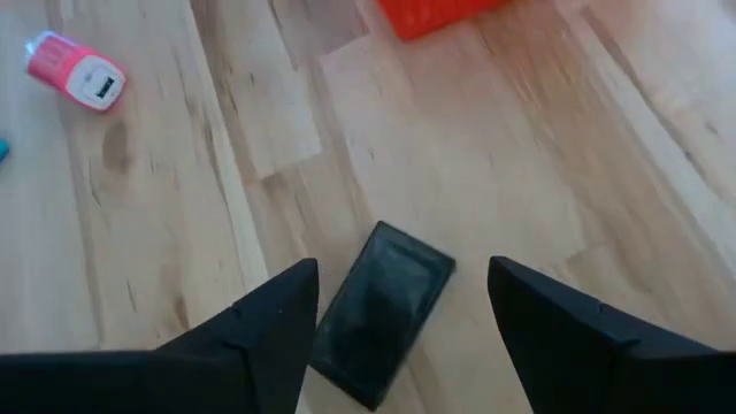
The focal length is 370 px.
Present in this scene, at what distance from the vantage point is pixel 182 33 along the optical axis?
22.3cm

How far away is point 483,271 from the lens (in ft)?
0.50

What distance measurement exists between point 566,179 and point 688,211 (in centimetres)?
4.4

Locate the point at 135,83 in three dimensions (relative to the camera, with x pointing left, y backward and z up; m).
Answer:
(0.144, -0.221, 0.074)

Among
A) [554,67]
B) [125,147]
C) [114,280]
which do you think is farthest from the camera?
[125,147]

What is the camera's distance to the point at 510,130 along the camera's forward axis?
164mm

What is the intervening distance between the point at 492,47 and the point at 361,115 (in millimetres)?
70

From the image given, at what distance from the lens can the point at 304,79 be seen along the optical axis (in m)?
0.20

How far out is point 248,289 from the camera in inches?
6.79

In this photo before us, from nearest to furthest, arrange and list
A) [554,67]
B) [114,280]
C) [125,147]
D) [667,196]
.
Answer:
[667,196], [554,67], [114,280], [125,147]

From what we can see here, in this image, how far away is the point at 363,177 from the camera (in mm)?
174

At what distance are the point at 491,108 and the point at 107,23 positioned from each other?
0.821ft

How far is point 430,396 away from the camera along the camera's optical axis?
0.474ft

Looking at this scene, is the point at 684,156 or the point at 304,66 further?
the point at 304,66

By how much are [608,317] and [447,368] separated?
8.9cm

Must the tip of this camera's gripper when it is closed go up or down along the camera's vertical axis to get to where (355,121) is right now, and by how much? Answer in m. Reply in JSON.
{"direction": "up", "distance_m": 0.060}

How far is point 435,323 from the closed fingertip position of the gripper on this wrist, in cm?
5.3

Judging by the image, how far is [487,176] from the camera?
0.16 meters

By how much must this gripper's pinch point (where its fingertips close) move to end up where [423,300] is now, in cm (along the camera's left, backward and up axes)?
(-0.9, -3.8, -1.9)

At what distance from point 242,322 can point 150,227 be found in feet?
0.52

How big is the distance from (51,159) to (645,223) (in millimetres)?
312

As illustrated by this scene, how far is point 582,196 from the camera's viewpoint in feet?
0.49

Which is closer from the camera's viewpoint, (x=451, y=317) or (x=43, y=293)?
(x=451, y=317)

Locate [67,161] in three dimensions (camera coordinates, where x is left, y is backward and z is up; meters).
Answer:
(0.182, -0.218, 0.027)

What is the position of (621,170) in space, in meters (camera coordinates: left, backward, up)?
(-0.100, -0.150, 0.014)

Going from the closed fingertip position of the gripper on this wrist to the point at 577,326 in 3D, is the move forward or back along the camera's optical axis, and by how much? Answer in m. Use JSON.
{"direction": "back", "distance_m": 0.041}

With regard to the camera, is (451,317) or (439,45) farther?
(439,45)
